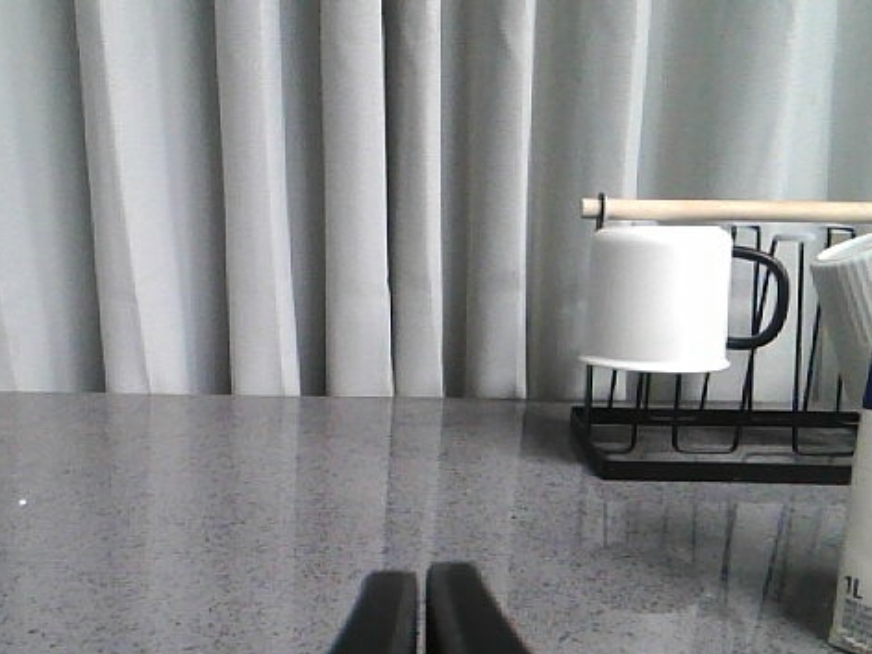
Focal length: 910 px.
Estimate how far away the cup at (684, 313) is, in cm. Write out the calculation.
True span ≈ 8.7 cm
Edge pixels: (681, 371), (689, 227)
Span in the image = √((689 − 681)² + (371 − 227)²) = 144 px
Distance = focal length × true span ÷ span in the image = 910 × 8.7 ÷ 144 = 55.0 cm
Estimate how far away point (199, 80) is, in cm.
73.7
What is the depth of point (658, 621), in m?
0.414
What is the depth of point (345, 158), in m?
0.733
